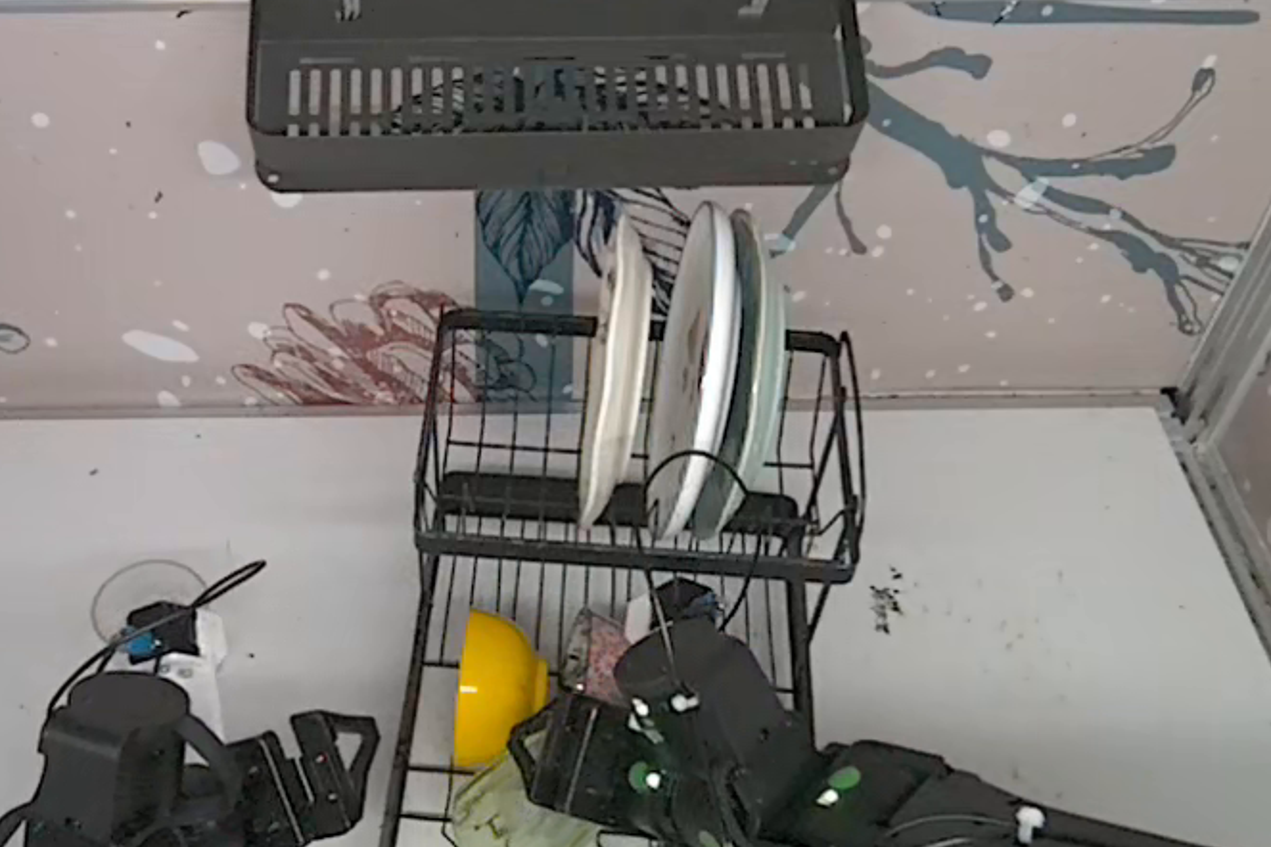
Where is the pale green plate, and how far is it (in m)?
(762, 309), 0.754 m
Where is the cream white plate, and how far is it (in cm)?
(618, 370), 75.8 cm
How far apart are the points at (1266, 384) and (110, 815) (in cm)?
104.6
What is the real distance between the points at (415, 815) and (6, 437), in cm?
55.9
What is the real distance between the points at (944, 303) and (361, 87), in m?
0.554
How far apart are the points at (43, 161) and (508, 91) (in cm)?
36.7
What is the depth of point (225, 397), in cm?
126.7
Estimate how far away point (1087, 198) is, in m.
1.120
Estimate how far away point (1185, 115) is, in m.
1.060
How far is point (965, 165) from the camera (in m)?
1.103
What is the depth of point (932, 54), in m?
1.029
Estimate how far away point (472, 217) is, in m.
1.137
